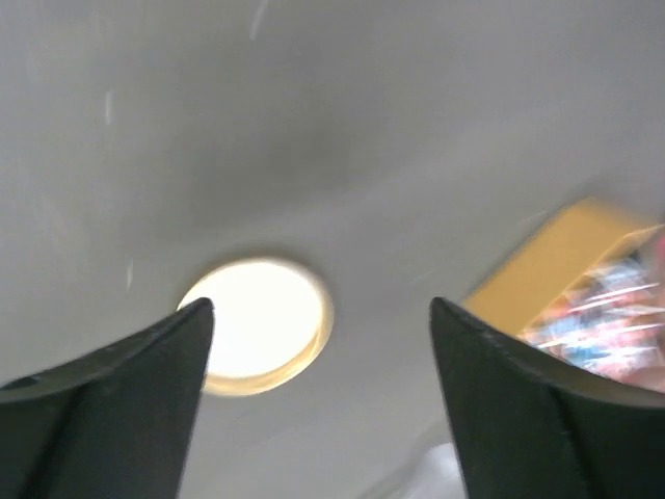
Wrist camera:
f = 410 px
- camera to the spot at pixel (555, 146) longer than camera to the spot at pixel (68, 57)?
= yes
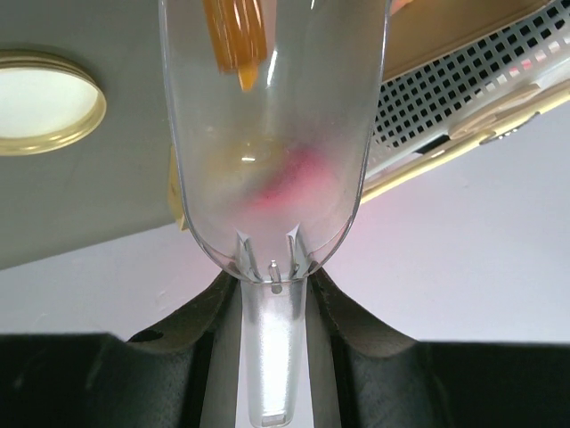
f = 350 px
- camera to the spot at pixel (214, 323) longer than camera to the spot at pixel (544, 212)?
= no
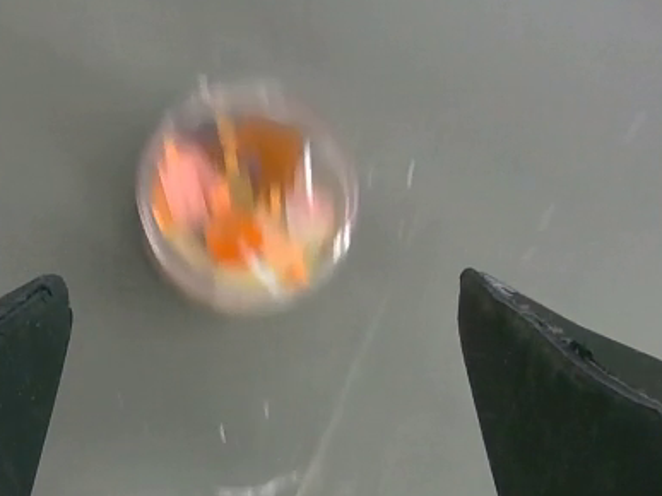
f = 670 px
- camera to the spot at pixel (659, 5) longer than camera to the spot at pixel (171, 493)?
= yes
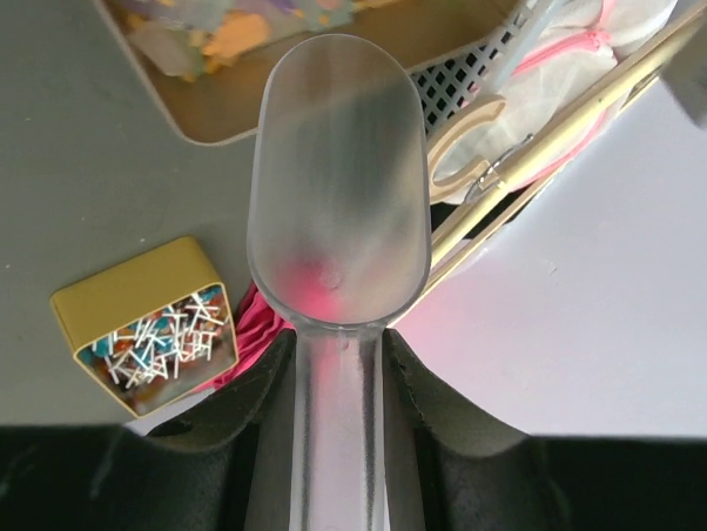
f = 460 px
- camera to the spot at pixel (194, 227) longer than camera to the spot at pixel (546, 55)?
= yes
